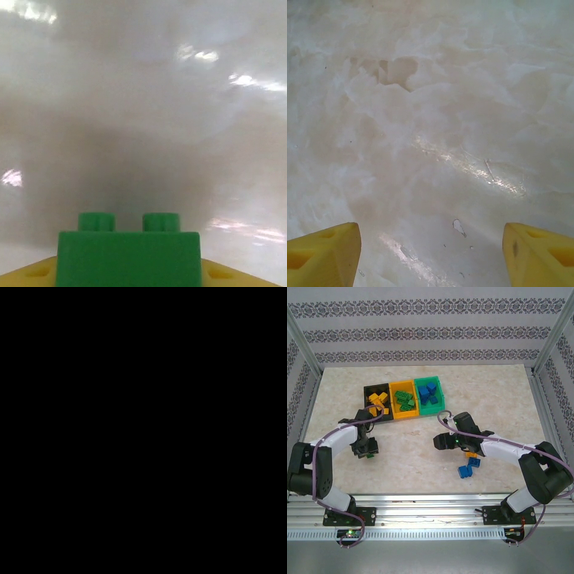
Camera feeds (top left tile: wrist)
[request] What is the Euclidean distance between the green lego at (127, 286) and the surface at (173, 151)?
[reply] 38 mm
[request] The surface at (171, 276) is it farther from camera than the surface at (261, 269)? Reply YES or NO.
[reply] NO
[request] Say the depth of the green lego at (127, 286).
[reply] 72 mm
